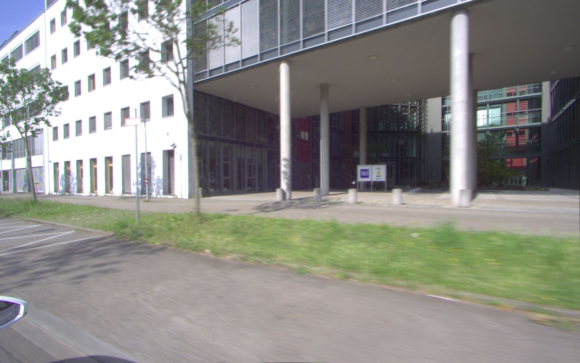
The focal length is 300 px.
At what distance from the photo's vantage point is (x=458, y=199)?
36.7ft

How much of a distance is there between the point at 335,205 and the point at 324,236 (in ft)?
20.5

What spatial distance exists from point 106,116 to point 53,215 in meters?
15.6

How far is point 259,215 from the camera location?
376 inches

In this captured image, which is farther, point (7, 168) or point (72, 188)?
point (7, 168)

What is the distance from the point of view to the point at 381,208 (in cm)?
1112

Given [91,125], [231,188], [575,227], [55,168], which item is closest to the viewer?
[575,227]

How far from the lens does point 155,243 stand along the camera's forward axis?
273 inches

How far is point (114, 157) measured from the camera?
2389 centimetres

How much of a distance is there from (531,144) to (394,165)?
52.7ft

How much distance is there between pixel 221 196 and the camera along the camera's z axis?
20840 mm

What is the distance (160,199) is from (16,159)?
33.6 metres

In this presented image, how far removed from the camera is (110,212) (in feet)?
40.5

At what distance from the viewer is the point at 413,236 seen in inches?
234

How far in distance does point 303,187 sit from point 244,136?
32.8ft

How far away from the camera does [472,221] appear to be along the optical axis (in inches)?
313

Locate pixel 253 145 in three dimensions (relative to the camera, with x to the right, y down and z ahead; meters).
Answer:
(-3.13, -3.45, 25.27)

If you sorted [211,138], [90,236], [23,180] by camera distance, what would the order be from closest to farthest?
[90,236], [211,138], [23,180]

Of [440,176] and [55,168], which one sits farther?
[440,176]

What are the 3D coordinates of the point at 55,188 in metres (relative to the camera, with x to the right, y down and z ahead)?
(-24.39, 0.11, 30.78)

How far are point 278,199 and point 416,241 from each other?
33.5 ft

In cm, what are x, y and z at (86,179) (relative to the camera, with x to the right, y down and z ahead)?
(-1838, -65, 2672)
